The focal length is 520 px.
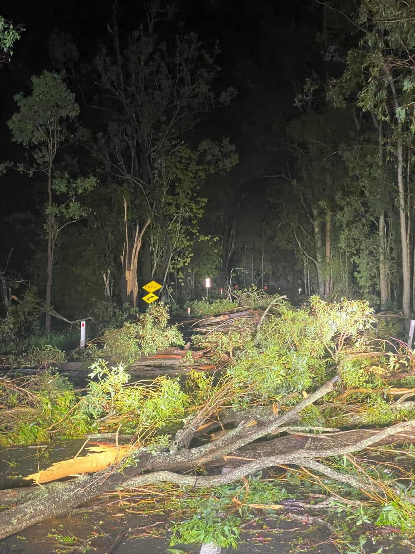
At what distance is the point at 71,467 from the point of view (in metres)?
5.93

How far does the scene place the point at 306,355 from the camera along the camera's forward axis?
8516mm

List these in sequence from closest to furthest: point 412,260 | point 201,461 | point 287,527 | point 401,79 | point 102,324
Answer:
point 287,527 < point 201,461 < point 401,79 < point 102,324 < point 412,260

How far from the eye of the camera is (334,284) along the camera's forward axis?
3575 cm

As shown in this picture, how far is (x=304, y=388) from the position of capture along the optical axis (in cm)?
754

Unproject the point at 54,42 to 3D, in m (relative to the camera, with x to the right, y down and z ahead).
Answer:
(-6.64, -10.20, 22.52)

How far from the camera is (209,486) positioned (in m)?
5.01

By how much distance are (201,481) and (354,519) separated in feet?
4.66

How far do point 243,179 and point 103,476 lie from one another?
42.6 meters

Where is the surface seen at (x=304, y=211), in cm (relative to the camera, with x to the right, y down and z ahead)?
(738, -495, 3938)

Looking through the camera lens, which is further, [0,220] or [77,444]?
[0,220]

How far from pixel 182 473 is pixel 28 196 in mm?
26989

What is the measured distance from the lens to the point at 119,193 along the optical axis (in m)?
27.6

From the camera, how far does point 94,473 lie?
490 cm

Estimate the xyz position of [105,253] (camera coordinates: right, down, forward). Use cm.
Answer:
(-622, -145, 3169)

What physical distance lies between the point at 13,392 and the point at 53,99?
1431 cm

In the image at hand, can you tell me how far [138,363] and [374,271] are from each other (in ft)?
67.2

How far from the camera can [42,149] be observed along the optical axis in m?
19.8

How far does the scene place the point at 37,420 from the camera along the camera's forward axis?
6.97 metres

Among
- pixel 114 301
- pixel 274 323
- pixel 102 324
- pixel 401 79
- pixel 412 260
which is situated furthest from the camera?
pixel 114 301

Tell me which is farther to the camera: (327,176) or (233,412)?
(327,176)

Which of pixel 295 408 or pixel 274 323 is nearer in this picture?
pixel 295 408

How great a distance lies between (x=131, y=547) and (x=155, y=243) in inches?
1143
